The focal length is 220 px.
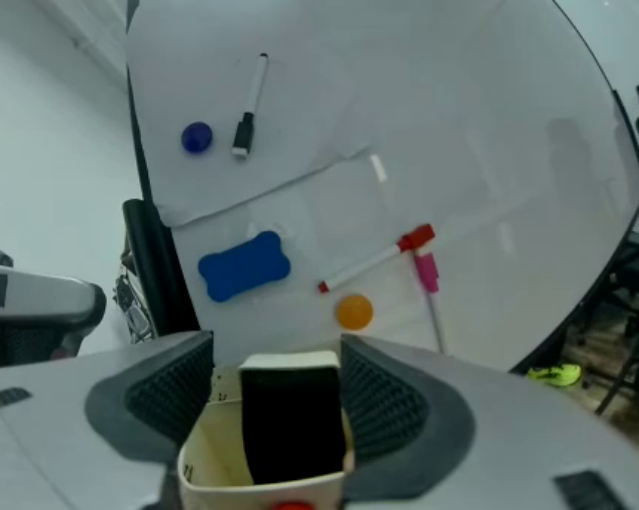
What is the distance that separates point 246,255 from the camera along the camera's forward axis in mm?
168

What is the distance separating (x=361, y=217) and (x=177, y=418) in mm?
182

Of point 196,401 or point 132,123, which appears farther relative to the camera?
point 132,123

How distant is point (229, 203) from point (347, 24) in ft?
0.81

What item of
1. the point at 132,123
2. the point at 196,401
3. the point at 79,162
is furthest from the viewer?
the point at 79,162

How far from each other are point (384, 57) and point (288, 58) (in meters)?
0.10

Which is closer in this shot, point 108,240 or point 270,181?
point 270,181

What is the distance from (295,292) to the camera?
0.19 m

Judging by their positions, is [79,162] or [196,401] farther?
[79,162]

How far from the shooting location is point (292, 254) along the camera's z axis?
18.4 cm

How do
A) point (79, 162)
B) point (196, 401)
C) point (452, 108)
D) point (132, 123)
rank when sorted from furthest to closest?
1. point (79, 162)
2. point (452, 108)
3. point (132, 123)
4. point (196, 401)

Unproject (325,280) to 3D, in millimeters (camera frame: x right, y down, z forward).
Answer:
(5, 21, 186)

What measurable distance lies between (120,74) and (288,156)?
3313 millimetres

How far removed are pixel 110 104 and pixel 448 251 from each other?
3046 mm

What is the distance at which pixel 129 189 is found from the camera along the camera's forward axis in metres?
1.69

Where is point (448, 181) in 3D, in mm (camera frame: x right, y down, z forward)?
(127, -67, 203)

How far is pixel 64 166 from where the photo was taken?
886 millimetres

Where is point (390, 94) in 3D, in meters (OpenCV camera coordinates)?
(0.078, -0.155, 0.191)

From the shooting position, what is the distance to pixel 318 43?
0.581ft

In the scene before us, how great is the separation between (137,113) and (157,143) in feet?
0.17

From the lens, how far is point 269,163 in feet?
0.58

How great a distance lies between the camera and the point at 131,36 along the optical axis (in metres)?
0.13

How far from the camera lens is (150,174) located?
6.13 inches
